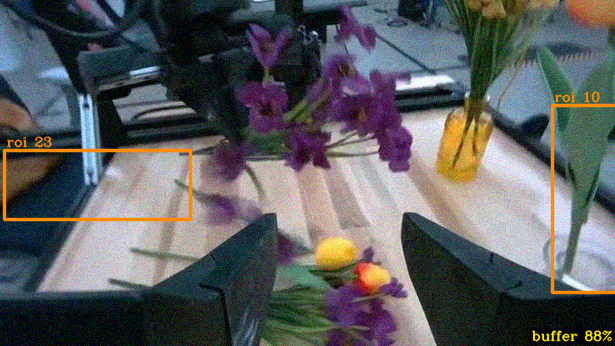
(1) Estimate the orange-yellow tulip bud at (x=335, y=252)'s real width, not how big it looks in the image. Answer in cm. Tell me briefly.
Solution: About 5.0 cm across.
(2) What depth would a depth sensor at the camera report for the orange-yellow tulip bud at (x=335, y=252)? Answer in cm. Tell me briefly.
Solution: That's 35.1 cm.
